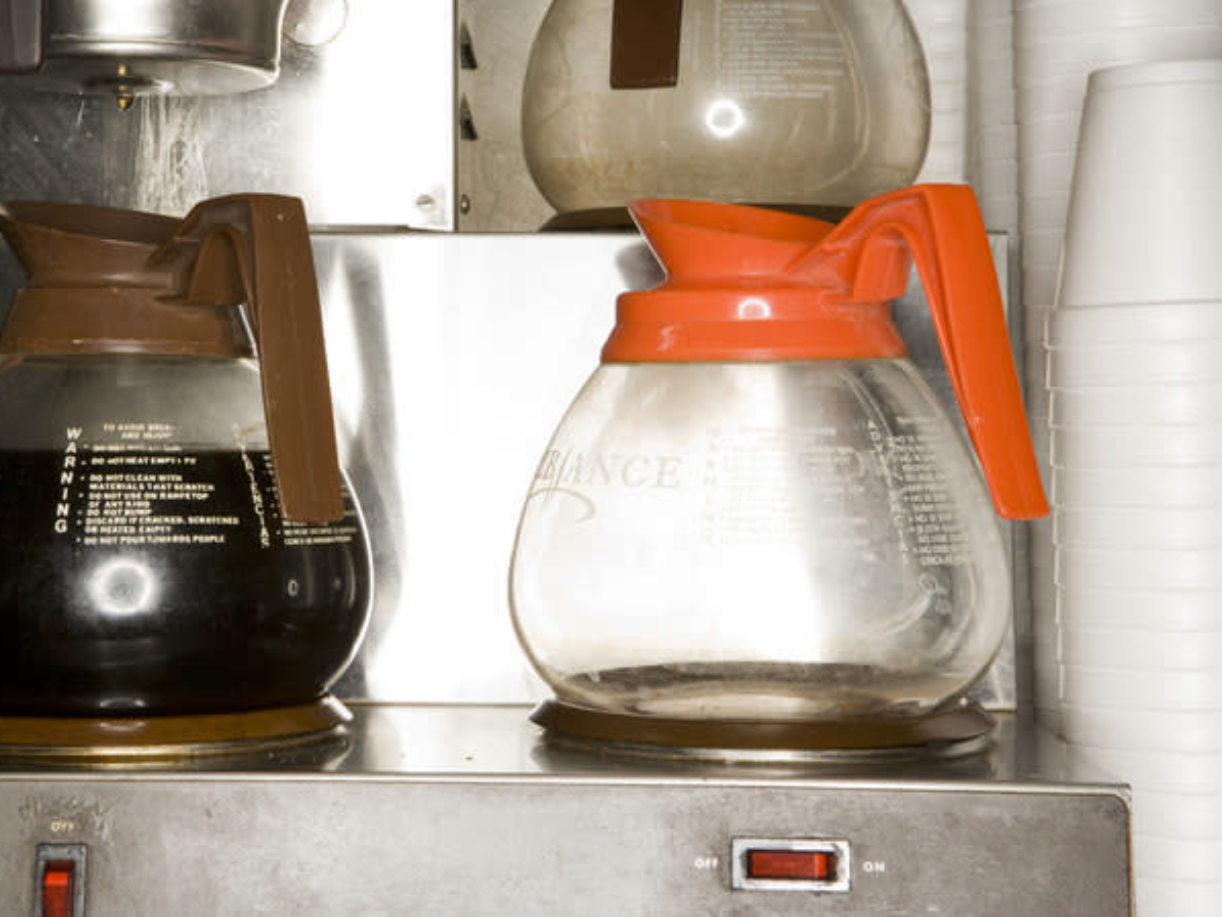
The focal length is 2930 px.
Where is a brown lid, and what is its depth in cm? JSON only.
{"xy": [189, 310], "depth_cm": 98.5}
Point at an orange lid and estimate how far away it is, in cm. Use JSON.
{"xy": [840, 306], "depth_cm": 95.5}
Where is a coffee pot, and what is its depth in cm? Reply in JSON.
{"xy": [782, 477], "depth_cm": 95.0}
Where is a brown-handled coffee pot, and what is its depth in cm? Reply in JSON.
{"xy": [134, 482], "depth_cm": 95.3}
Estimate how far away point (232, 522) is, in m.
0.956
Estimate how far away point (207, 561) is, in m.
0.946
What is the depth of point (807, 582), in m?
0.946
